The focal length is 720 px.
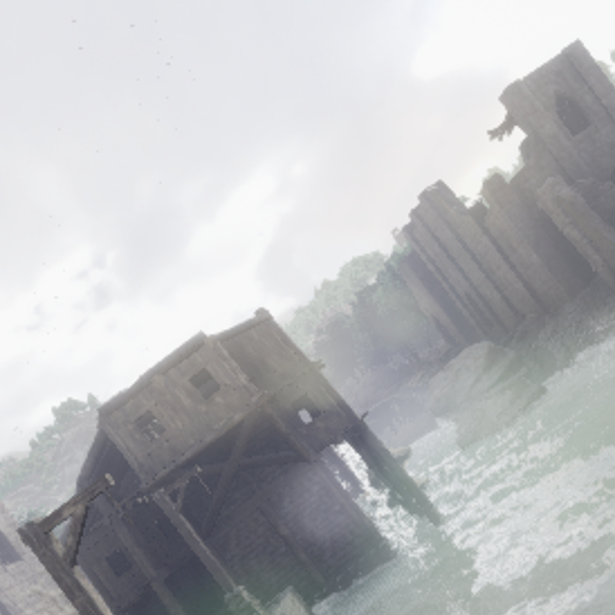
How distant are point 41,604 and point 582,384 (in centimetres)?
2781

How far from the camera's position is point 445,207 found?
53.5 metres

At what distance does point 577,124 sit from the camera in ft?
164

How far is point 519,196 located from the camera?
44.6 metres

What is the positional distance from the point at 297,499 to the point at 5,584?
16.9m

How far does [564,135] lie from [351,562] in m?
31.8

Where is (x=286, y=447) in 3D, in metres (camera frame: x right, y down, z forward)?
(-0.70, 5.31, 26.51)

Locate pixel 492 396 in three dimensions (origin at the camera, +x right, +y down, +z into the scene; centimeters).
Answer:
(1133, 544, 4232)

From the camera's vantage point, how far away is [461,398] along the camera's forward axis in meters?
45.0

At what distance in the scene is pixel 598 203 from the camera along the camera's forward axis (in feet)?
130

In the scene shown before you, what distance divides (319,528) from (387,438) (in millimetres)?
38314

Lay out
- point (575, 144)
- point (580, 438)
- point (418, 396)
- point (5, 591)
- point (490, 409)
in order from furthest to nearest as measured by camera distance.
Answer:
point (418, 396) → point (575, 144) → point (490, 409) → point (5, 591) → point (580, 438)

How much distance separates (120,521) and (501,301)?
36.1 m

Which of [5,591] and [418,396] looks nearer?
[5,591]

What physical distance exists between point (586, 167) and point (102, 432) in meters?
33.4

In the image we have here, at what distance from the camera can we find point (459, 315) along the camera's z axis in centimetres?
6869

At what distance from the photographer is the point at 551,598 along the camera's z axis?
42.7ft

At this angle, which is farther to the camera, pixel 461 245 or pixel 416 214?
pixel 416 214

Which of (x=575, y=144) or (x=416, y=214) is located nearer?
(x=575, y=144)

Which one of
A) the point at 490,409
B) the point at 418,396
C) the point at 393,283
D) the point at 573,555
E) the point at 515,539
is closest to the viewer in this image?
the point at 573,555

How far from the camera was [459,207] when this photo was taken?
5206 cm

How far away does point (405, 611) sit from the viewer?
17.9 meters

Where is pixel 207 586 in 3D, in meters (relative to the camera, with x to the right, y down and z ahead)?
(-4.54, 13.02, 32.47)
